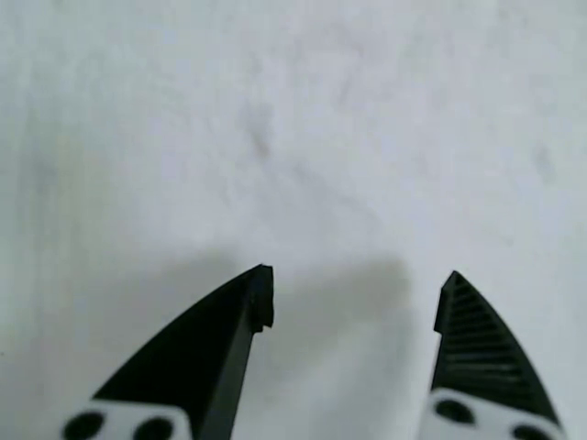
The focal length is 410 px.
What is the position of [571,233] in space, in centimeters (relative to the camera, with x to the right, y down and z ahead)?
(8.8, 0.4, 13.1)

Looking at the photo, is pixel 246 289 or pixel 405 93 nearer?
pixel 246 289

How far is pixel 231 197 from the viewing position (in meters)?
0.145

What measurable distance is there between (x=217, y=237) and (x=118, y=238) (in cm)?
3.6

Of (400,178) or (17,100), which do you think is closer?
(400,178)

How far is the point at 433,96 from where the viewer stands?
14.2 centimetres

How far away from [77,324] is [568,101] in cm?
18.2

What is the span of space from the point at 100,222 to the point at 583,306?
16.2cm

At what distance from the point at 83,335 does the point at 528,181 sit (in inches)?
6.22

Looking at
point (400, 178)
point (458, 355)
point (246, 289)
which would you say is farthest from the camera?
point (400, 178)

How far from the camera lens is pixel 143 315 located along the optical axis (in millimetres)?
142

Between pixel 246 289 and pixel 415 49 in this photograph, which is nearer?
pixel 246 289

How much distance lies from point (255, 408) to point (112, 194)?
0.089 meters

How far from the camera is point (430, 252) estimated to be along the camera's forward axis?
135 millimetres

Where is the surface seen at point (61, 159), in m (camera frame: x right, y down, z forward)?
(-0.086, -0.022, 0.154)

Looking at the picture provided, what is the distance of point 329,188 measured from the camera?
0.142 m

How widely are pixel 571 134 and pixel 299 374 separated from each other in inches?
4.65

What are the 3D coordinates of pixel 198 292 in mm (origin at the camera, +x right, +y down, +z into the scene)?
(-32, 25, 141)

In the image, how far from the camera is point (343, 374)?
5.21 inches

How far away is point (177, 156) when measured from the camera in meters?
0.149

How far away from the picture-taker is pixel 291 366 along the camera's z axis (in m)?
0.134

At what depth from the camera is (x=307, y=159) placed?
0.472 ft

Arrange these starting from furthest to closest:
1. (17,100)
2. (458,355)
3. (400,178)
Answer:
(17,100), (400,178), (458,355)
